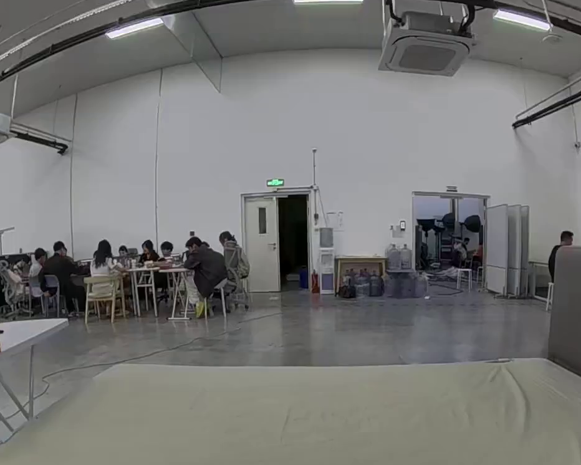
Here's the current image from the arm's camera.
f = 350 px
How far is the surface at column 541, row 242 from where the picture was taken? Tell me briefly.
Maybe 662 cm.
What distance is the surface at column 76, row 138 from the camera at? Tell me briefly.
797 cm.
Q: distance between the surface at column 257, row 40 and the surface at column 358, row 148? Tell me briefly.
Best guess: 317 cm.
